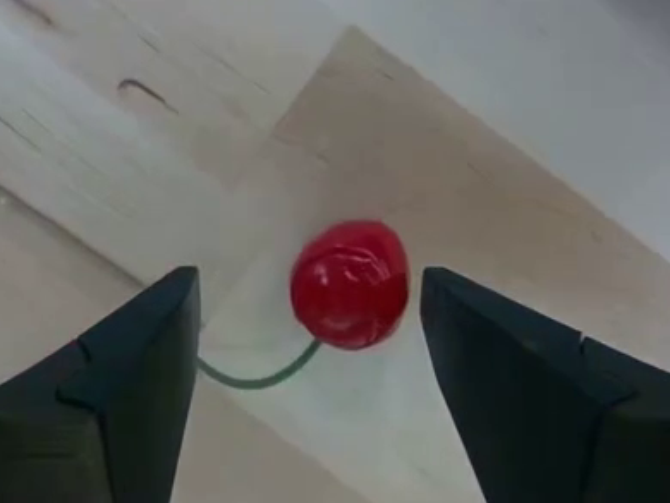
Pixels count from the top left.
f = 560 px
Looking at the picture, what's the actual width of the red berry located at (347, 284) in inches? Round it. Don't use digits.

one inch

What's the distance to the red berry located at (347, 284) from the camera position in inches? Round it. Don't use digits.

four inches

